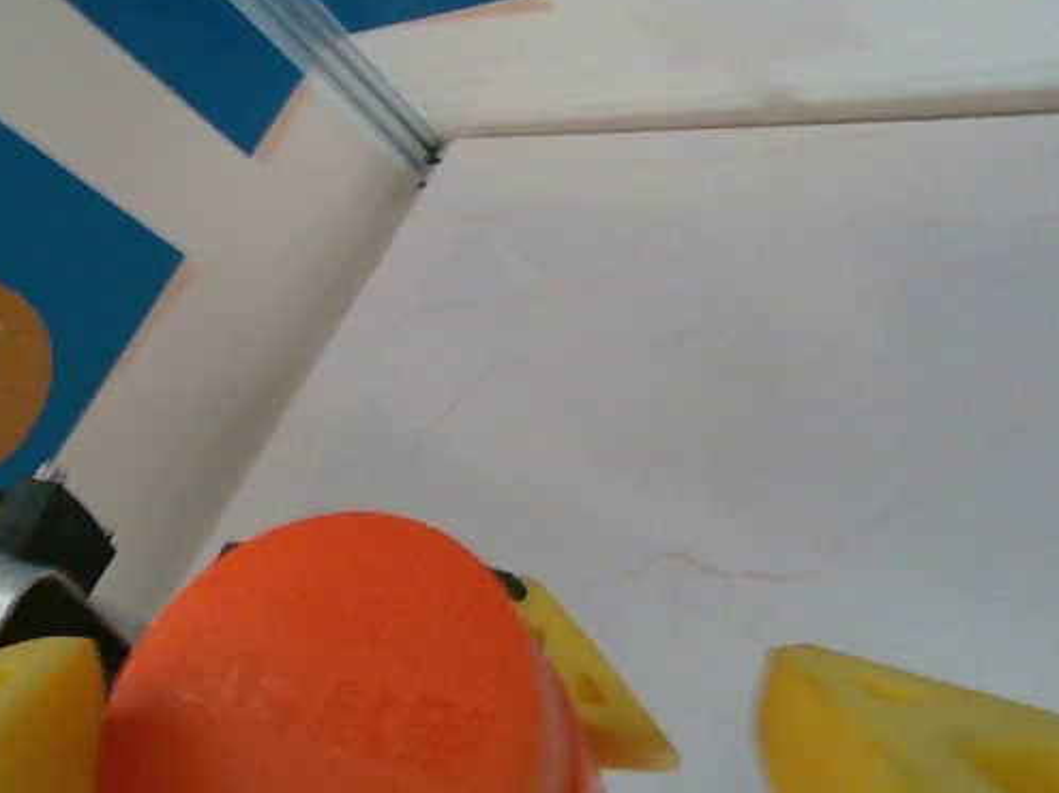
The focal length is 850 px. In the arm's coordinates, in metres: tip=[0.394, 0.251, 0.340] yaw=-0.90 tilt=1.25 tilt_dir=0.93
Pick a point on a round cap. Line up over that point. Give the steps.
Round cap: pixel (320, 704)
Where the gripper would land: (434, 682)
Error right in the image ≈ -0.005 m
Error up in the image ≈ -0.005 m
Image right, in the arm's axes = (cos(yaw), sin(yaw)) = (cos(-0.90), sin(-0.90)) = (0.622, -0.783)
Image up, in the arm's axes = (-sin(yaw), cos(yaw)) = (0.783, 0.622)
Move = error right × image right + error up × image up = -0.005 × (0.622, -0.783) + (-0.005) × (0.783, 0.622) = (-0.007, 0.001) m
Goal = tip + move = (0.394, 0.251) + (-0.007, 0.001) = (0.387, 0.252) m
Distance to move = √((-0.007)² + 0.001²) = 0.007 m
Lined up already (within 0.02 m)? 0.007 < 0.02, so yes
